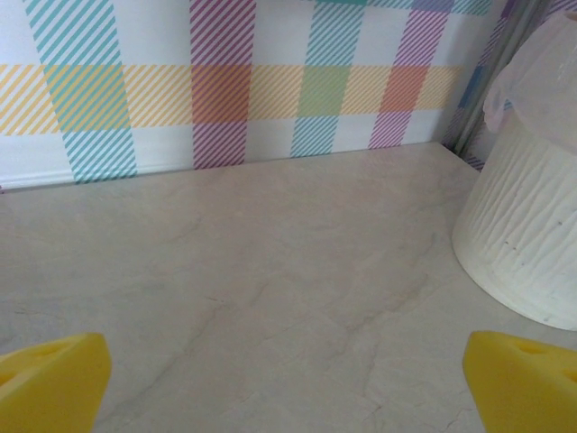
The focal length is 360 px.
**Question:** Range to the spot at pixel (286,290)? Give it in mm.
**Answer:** Approximately 418 millimetres.

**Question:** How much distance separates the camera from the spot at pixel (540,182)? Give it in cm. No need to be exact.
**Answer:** The depth is 36 centimetres.

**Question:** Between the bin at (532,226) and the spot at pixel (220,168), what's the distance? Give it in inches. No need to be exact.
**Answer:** 17 inches or so.

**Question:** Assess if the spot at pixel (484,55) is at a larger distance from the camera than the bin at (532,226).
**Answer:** Yes.

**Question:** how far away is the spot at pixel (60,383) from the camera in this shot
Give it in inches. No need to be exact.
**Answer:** Roughly 3 inches from the viewpoint.

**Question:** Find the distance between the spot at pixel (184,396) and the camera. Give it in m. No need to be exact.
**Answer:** Its depth is about 0.31 metres.

